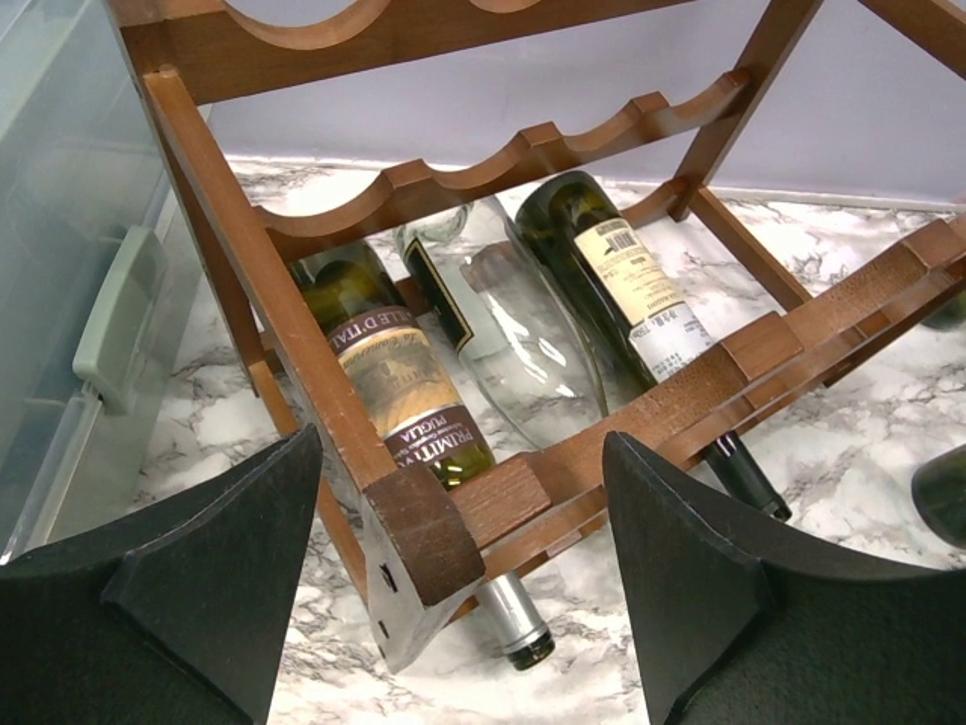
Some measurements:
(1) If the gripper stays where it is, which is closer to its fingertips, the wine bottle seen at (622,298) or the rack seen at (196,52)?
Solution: rack
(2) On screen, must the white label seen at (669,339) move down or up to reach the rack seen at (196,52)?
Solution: up
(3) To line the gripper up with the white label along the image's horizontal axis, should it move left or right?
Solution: right
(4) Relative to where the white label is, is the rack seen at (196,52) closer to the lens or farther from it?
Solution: closer
